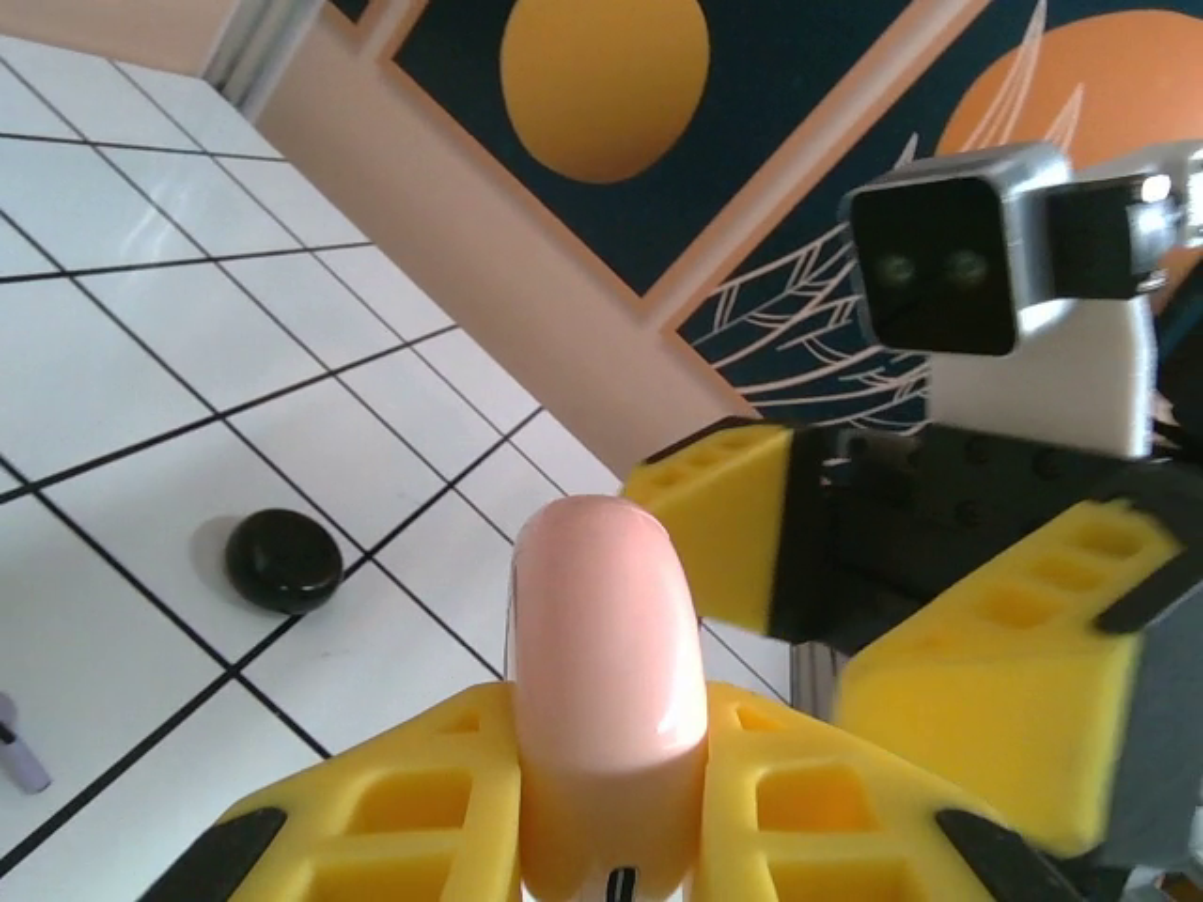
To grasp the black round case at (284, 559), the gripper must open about 4.7 cm.
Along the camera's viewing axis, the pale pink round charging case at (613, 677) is 7.1 cm out.
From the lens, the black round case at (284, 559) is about 30.6 cm away.
